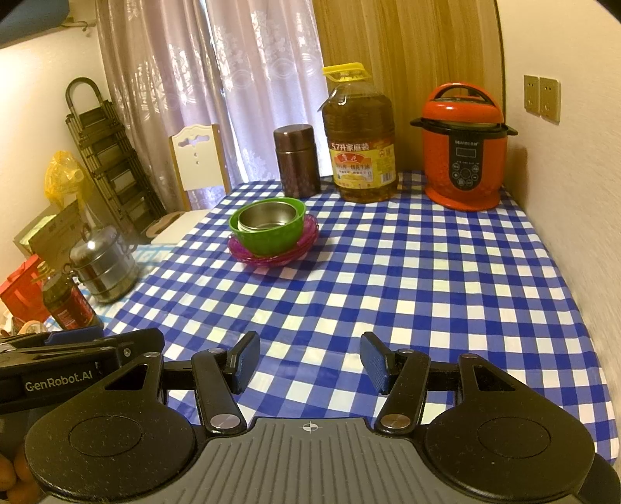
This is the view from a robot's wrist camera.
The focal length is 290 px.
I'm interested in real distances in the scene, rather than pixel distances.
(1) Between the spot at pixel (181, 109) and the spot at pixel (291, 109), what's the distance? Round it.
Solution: Around 0.8 meters, point to point.
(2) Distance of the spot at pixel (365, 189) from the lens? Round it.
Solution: That's 0.7 meters.
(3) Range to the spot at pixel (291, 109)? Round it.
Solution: Maybe 1.5 meters.
